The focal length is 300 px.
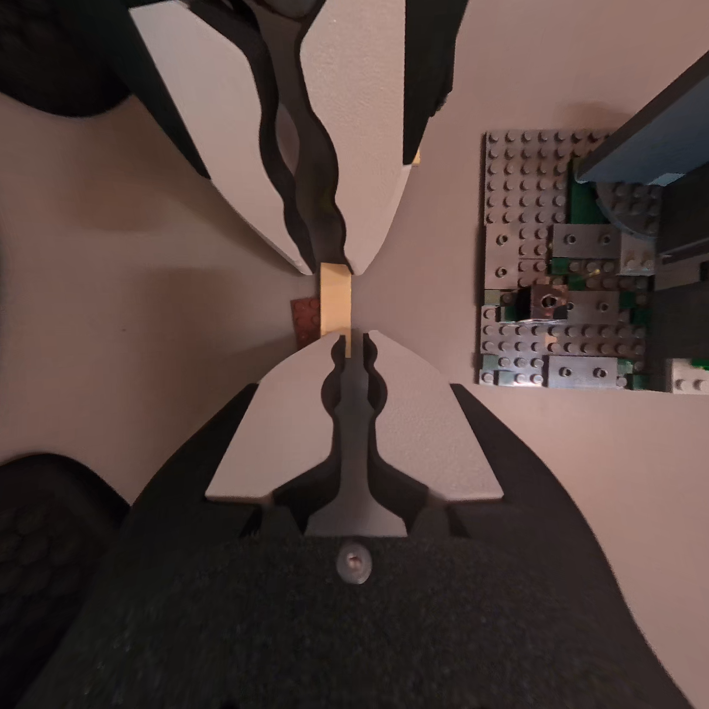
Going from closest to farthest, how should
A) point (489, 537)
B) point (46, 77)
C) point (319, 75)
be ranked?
1. point (489, 537)
2. point (319, 75)
3. point (46, 77)

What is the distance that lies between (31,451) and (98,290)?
0.323ft

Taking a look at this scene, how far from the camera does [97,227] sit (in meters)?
0.163

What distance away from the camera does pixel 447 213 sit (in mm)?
154

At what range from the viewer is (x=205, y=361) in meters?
0.162

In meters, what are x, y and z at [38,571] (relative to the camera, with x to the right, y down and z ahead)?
(-0.158, 0.108, 0.148)

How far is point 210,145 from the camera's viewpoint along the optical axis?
0.313ft

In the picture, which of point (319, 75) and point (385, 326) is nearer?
point (319, 75)

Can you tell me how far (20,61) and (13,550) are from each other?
0.793 ft

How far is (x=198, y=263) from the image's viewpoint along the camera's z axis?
16.1 centimetres

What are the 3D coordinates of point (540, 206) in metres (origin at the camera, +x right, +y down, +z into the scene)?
(0.093, -0.074, 0.149)

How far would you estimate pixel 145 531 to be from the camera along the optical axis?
57 mm

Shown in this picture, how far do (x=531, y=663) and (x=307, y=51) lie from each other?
0.416ft

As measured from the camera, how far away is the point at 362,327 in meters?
0.158

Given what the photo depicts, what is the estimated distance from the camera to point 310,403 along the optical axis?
8.8 centimetres

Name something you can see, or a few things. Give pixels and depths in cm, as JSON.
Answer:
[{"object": "brown plate", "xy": [305, 318], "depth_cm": 15.7}, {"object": "tile", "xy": [335, 303], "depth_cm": 15.4}]

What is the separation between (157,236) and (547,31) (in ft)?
0.747
